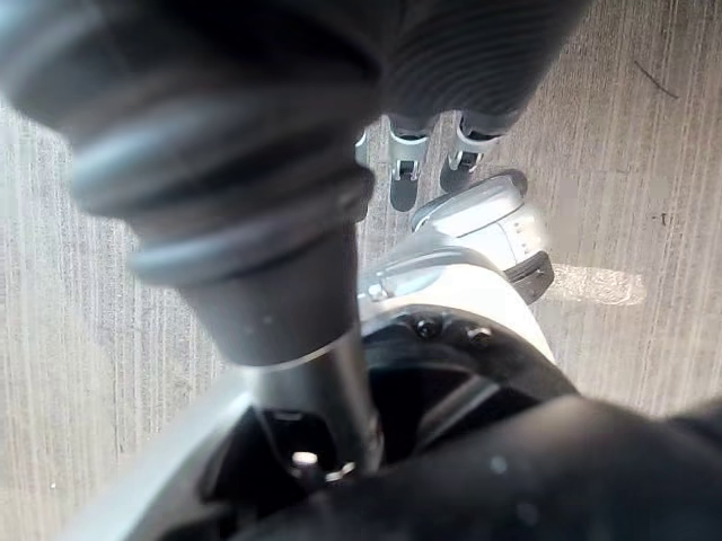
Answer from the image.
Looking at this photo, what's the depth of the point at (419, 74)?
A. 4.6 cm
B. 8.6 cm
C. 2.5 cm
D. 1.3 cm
B
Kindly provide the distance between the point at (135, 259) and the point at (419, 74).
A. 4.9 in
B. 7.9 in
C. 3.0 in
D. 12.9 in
C
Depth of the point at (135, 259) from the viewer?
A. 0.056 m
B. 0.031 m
A
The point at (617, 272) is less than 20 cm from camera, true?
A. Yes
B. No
B
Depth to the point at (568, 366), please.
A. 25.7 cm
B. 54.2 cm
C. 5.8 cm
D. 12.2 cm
B
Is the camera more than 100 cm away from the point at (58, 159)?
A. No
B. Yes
A
